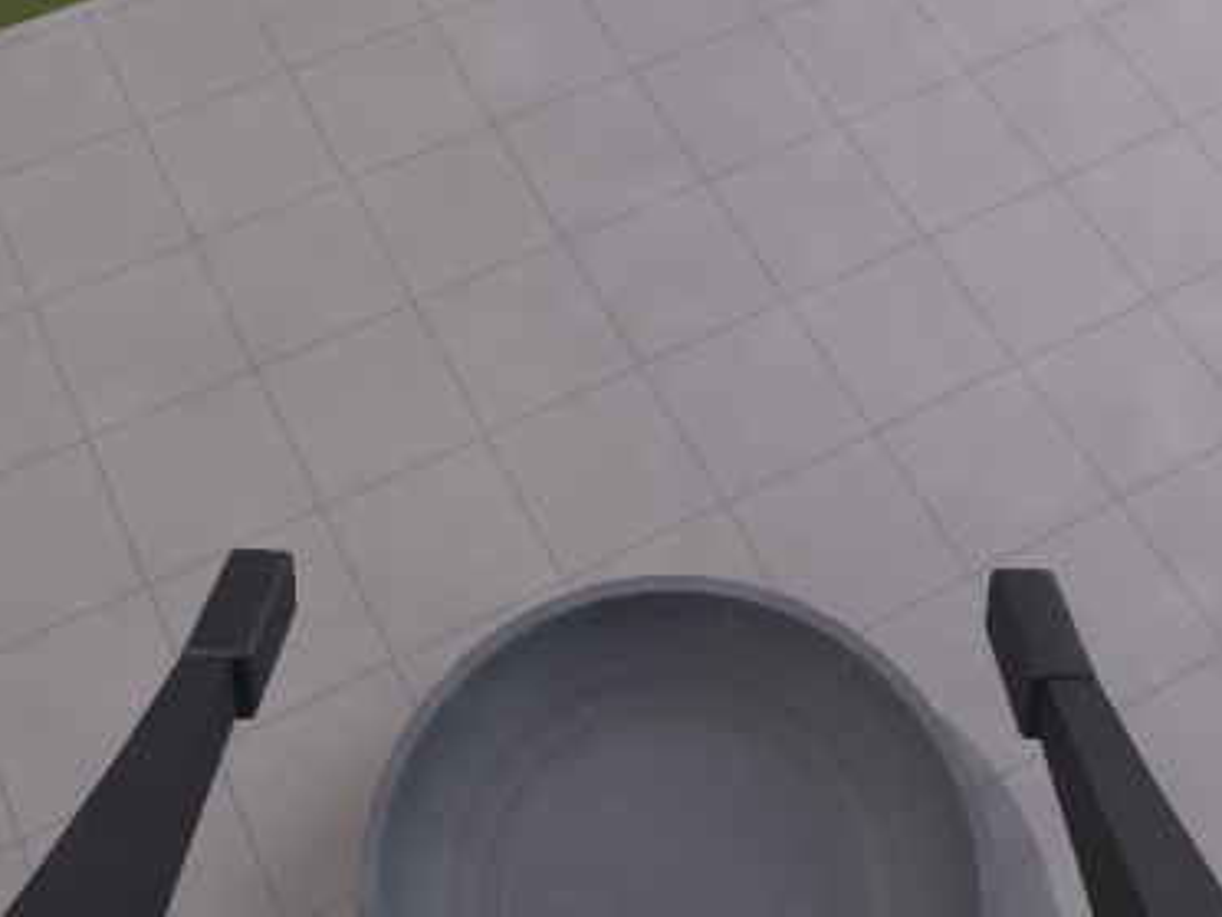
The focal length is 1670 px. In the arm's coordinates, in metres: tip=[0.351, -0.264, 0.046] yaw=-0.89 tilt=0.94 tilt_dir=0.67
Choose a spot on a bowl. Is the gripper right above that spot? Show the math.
Bowl: at (675, 770)
Where the gripper would land if lowered vertically: (619, 870)
Offset right in the image ~ 0.009 m
Offset up in the image ~ 0.017 m
Image right, in the arm's axes = (cos(yaw), sin(yaw)) = (cos(-0.89), sin(-0.89)) = (0.629, -0.777)
Image up, in the arm's axes = (-sin(yaw), cos(yaw)) = (0.777, 0.629)
Move = offset right * image right + offset up * image up = 0.009 * (0.629, -0.777) + 0.017 * (0.777, 0.629) = (0.019, 0.004) m
New position = tip + move = (0.351, -0.264) + (0.019, 0.004) = (0.370, -0.260) m
Distance to move = sqrt(0.019**2 + 0.004**2) = 0.019 m
Lined up (within 0.02 m)? 0.019 < 0.02, so yes
